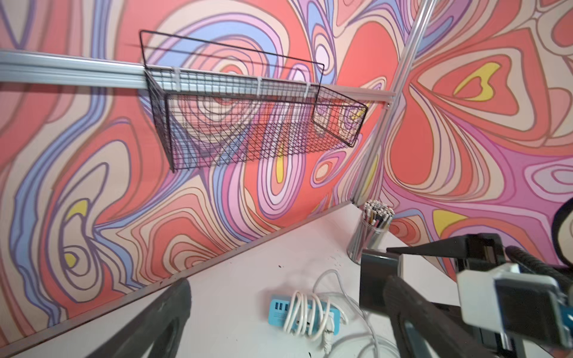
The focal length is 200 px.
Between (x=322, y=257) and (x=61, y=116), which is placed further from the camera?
(x=322, y=257)

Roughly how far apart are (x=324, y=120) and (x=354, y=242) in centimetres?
38.1

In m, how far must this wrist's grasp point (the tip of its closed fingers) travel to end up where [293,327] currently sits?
0.427

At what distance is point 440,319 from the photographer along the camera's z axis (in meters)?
0.066

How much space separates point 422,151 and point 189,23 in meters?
0.768

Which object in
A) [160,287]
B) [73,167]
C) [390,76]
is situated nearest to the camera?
[73,167]

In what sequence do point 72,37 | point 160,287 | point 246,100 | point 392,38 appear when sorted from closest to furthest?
point 72,37
point 246,100
point 160,287
point 392,38

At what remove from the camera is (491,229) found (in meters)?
0.600

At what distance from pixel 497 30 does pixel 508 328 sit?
739 mm

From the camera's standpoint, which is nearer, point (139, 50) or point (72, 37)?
point (72, 37)

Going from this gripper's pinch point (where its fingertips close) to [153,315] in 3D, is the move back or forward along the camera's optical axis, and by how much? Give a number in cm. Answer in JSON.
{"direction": "back", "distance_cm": 2.5}

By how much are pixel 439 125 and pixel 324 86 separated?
0.434 m

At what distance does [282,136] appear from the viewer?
0.563 metres

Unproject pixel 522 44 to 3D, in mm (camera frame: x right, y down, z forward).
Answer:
(591, -311, 502)

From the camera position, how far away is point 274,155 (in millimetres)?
585

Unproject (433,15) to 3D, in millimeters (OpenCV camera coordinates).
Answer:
(466, -480, 638)

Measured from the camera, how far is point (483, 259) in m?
0.199

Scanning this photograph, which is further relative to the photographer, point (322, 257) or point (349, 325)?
point (322, 257)

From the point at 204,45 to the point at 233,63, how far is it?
0.198ft

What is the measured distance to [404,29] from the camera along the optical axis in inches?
25.67

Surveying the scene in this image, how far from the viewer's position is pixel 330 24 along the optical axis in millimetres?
503

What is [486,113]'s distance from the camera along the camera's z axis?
1.878 ft

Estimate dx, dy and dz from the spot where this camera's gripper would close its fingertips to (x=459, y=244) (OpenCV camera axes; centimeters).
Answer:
(17.9, 1.6, 11.4)

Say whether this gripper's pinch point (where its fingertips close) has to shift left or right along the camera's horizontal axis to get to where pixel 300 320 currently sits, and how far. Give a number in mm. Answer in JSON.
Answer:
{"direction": "right", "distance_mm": 28}

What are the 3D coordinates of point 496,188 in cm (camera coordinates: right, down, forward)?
(60.5, 3.4, 57.8)

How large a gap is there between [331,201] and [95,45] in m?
0.808

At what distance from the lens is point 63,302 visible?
0.393 m
